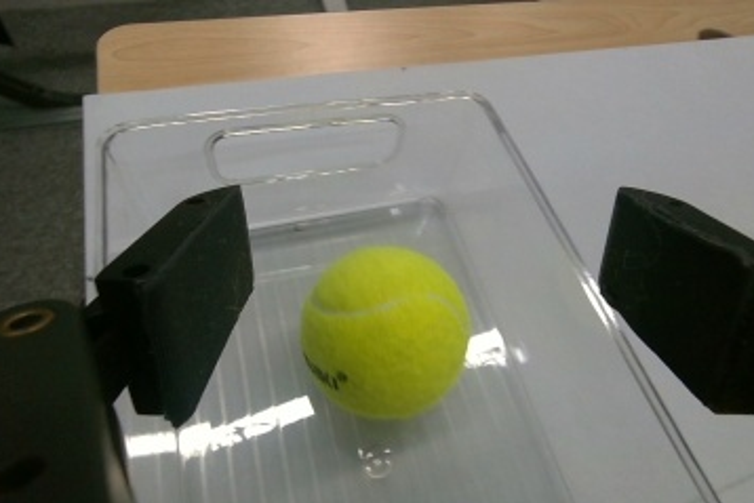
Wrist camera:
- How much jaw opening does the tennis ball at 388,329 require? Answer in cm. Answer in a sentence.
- The tennis ball at 388,329 is approximately 6.0 centimeters in width.
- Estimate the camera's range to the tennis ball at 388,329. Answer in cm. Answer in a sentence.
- The image puts the tennis ball at 388,329 at a depth of 14.9 centimeters.
